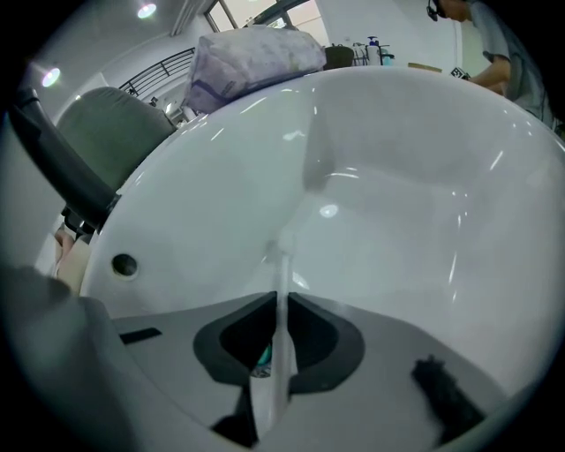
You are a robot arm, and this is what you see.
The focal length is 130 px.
Prompt: The spot at pixel (203, 340) is less than 3 cm from camera, true?
Response: no

